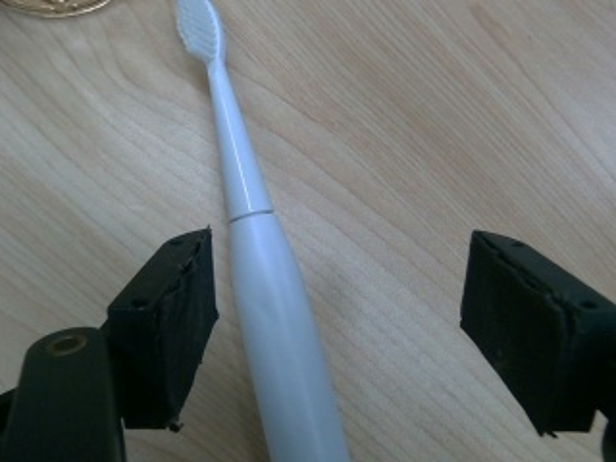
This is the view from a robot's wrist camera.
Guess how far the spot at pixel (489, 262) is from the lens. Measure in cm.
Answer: 9.0 cm or so.
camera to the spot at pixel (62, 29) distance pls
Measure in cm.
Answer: Looks like 15.1 cm.
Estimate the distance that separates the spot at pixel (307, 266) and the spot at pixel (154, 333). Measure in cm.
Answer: Roughly 9.3 cm.
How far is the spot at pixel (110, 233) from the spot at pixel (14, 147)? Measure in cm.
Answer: Estimated: 4.4 cm.
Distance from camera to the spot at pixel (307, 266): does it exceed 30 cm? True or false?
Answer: false
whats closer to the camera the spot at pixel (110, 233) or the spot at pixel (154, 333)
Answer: The spot at pixel (154, 333), I think.
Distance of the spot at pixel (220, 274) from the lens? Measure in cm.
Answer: Roughly 15.0 cm from the viewpoint.
